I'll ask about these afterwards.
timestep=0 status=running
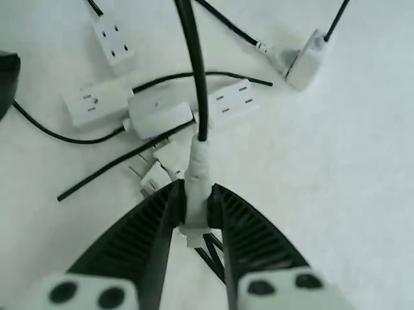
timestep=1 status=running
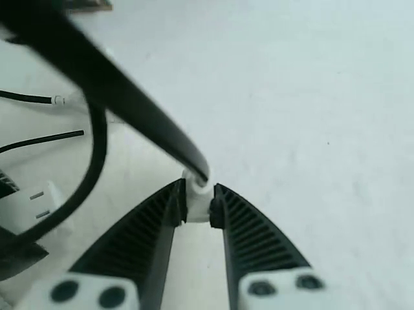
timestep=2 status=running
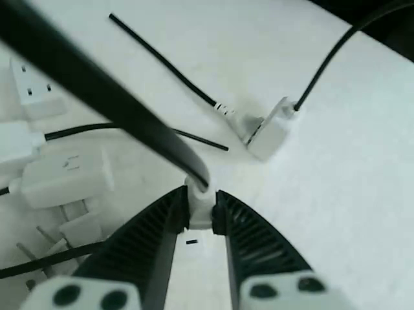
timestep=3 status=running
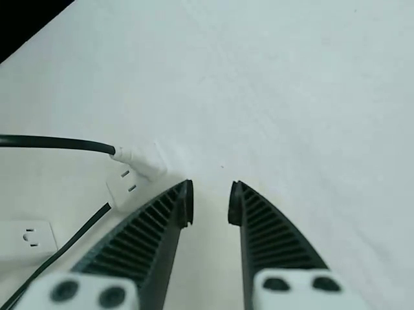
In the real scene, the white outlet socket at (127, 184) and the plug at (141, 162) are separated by 1.3 inches, point to point.
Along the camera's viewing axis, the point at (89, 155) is 9.5 inches out.
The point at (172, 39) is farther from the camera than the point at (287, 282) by 6.3 inches.
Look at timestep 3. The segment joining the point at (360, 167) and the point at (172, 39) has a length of 6.5 inches.
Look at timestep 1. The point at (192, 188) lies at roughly 4.9 inches from the camera.
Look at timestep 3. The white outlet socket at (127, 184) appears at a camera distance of 7.8 inches.
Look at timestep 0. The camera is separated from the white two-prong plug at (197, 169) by 4.7 inches.
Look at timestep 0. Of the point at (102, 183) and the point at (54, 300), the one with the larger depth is the point at (102, 183).
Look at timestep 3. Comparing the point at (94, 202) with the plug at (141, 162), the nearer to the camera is the plug at (141, 162).
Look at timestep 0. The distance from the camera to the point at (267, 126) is 10.5 inches.
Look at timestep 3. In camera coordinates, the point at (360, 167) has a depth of 6.5 inches.
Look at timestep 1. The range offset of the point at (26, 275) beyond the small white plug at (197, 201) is 2.1 inches.
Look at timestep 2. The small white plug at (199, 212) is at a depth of 5.0 inches.
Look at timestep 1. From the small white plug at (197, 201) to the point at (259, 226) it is 1.3 inches.
